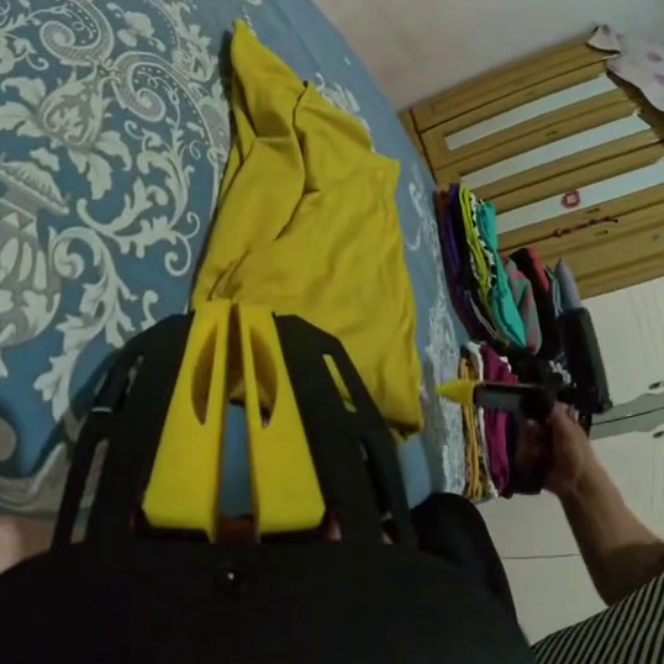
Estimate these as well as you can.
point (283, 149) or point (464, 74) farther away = point (464, 74)
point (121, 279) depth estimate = 0.227 m
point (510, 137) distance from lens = 2.838 m
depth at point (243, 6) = 0.504 m
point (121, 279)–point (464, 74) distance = 4.196 m
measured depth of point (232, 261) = 0.324 m
